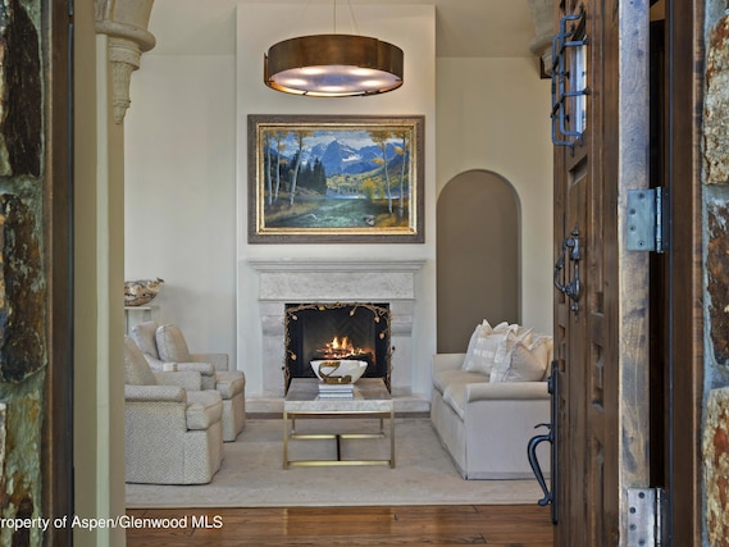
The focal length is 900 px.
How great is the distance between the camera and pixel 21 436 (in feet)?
4.50

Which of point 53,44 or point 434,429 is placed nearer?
point 53,44

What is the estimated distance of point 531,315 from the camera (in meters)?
9.62

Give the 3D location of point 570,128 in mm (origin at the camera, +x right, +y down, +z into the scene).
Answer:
(515, -362, 2245)

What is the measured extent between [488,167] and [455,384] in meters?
3.67

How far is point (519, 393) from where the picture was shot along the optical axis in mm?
5614

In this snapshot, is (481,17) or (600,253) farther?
(481,17)

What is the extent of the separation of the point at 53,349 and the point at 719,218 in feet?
3.55

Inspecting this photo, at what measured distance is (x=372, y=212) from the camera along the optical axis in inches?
350

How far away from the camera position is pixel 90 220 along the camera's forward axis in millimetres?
2941

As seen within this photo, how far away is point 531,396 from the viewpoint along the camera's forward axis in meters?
5.61

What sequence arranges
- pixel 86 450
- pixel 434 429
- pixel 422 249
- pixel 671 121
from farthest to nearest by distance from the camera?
pixel 422 249, pixel 434 429, pixel 86 450, pixel 671 121

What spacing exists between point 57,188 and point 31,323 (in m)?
0.26

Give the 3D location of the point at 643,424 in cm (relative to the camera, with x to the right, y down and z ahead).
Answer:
(51, 27, 163)

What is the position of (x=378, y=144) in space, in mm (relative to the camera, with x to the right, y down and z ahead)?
(140, -1284, 8886)

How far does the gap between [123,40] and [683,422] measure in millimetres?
2603

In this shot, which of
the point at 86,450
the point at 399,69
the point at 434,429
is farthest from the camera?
the point at 434,429

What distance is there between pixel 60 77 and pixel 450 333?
8.83 meters

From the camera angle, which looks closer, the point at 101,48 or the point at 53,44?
the point at 53,44

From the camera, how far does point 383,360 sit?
29.8ft

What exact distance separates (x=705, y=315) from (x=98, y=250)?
2.34m

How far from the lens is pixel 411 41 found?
8.88 m

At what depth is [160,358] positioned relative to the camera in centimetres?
717
